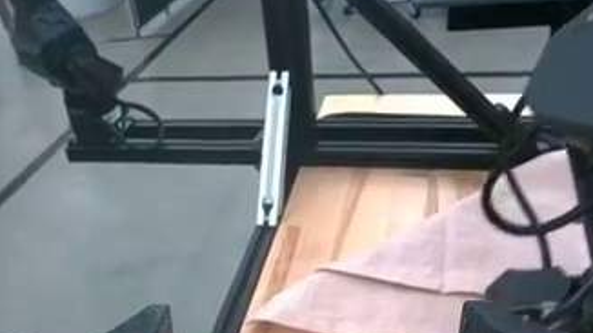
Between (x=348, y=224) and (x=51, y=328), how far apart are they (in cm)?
146.6

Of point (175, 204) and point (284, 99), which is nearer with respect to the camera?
point (284, 99)

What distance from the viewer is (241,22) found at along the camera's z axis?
3.969 metres

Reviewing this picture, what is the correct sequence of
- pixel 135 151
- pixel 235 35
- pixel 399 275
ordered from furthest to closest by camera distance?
pixel 235 35, pixel 135 151, pixel 399 275

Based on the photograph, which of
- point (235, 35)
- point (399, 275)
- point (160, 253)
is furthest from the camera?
point (235, 35)

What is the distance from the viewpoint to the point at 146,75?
337.0 cm

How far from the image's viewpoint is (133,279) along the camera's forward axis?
1.867m

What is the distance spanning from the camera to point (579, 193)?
0.382 metres

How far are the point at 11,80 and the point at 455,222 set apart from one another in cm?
362.1

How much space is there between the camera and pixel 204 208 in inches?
86.17

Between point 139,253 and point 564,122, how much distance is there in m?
1.819

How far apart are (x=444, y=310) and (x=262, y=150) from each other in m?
0.232

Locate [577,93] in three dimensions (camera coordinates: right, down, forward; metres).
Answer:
(0.148, -0.038, 0.324)

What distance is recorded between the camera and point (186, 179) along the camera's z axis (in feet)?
7.818

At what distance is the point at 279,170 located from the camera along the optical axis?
56.5cm

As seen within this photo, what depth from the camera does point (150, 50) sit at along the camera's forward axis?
3664 mm

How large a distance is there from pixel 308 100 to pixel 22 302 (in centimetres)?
157.4

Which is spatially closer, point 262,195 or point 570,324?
point 570,324

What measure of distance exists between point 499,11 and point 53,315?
150.7cm

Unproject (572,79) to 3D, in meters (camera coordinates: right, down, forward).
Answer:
(0.147, -0.046, 0.328)

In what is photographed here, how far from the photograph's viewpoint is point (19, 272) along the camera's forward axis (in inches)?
76.58

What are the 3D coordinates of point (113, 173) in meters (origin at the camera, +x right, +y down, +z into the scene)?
(-0.779, 0.032, 2.465)
